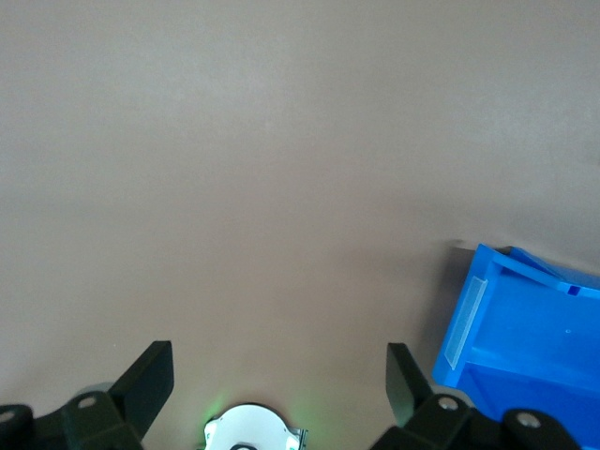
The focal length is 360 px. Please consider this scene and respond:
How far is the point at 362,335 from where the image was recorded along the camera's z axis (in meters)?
0.63

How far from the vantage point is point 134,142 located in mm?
579

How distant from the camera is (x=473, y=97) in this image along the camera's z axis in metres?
0.53

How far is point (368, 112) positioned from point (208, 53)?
254mm

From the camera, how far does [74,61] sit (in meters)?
0.56

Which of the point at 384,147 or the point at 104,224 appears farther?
the point at 104,224

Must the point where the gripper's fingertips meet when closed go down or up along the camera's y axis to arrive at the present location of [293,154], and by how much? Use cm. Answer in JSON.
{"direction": "up", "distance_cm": 17.8}

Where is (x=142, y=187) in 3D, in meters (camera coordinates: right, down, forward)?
(-0.264, -0.068, 0.598)

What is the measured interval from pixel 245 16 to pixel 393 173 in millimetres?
317

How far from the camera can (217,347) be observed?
2.171 feet

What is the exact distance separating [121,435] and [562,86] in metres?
0.65

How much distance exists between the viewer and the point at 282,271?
2.018 feet

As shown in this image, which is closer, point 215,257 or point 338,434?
point 215,257

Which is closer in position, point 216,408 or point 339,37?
point 339,37

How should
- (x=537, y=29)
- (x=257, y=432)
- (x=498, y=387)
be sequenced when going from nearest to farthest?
(x=537, y=29)
(x=498, y=387)
(x=257, y=432)

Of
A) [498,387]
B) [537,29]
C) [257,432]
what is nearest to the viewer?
[537,29]

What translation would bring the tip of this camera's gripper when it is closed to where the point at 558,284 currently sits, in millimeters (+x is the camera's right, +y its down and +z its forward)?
(324, 6, 278)

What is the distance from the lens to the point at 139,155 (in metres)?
0.58

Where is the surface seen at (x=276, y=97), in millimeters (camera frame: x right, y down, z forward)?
(-40, -197, 546)

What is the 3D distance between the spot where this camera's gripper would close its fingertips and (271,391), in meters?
0.57

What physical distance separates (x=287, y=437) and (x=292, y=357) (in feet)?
0.55

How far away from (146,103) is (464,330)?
603 millimetres

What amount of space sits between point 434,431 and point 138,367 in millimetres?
97

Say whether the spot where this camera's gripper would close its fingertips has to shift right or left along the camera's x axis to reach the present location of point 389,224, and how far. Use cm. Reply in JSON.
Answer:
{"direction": "right", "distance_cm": 14.9}

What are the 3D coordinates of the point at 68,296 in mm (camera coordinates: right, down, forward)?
(-428, 124, 659)

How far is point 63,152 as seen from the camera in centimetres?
59.3

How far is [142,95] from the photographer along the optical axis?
0.56 meters
